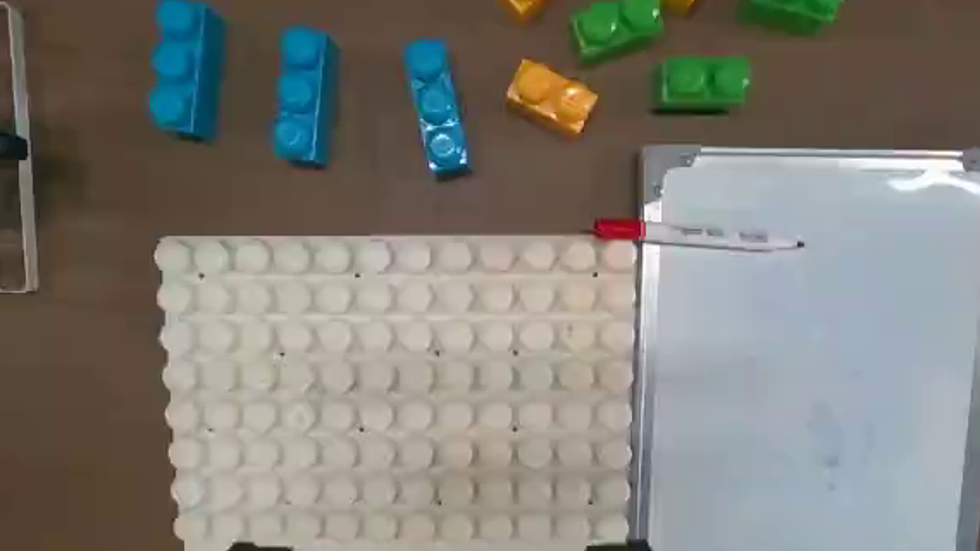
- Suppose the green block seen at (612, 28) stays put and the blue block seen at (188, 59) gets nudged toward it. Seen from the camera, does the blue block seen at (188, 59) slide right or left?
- Right
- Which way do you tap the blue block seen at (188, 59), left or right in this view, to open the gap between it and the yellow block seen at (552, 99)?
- Left
